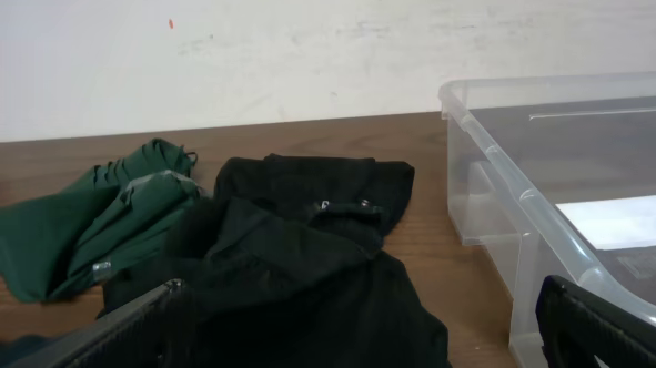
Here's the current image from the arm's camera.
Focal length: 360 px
Imagine wiping the image blank with a sideways stroke beginning at the left border. Does the green garment located at <100, 223> vanish ahead of the centre point?
Answer:
yes
If a grasp were aimed at the exact centre of this view, on which side of the green garment located at <100, 223> would the gripper close, left or right?
Answer:
right
